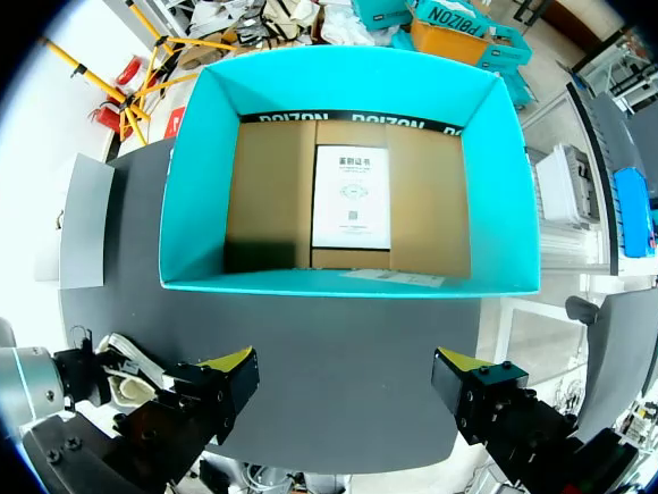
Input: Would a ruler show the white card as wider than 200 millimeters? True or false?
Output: false
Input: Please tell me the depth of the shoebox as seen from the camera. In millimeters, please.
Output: 251 millimeters
